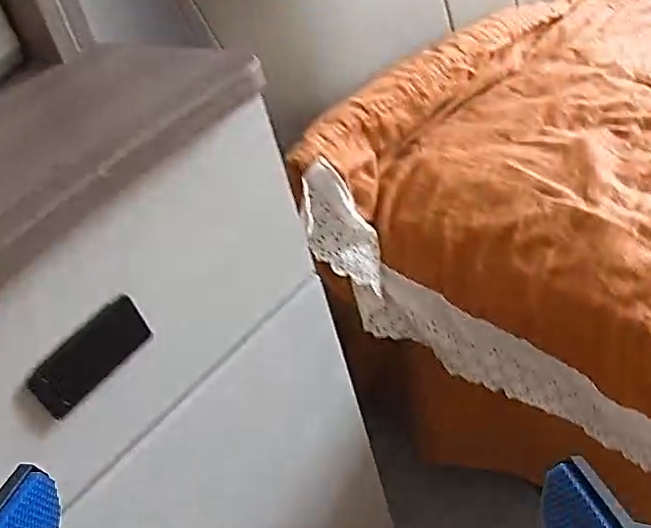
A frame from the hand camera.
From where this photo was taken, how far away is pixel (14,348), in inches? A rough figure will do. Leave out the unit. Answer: 11
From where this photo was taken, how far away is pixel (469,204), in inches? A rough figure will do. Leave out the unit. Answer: 24
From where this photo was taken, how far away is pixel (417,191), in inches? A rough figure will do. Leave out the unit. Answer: 25
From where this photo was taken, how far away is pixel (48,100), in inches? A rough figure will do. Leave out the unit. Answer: 14
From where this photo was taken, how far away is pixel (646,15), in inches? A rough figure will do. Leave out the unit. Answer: 35
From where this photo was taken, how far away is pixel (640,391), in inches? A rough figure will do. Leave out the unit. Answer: 19
